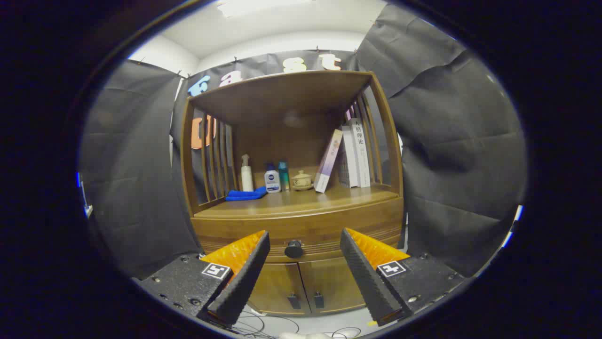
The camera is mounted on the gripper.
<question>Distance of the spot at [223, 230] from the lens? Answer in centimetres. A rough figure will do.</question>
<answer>Close to 30cm.</answer>
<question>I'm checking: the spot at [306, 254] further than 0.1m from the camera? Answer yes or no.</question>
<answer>Yes.</answer>
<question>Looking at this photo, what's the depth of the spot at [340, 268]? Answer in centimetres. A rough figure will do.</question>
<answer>Its depth is about 29cm.</answer>
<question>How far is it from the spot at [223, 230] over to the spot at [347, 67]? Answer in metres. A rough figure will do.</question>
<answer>~1.45m</answer>
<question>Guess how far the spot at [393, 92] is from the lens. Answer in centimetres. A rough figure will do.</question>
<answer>76cm, roughly.</answer>
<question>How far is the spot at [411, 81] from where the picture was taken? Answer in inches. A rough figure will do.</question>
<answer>About 22in.</answer>
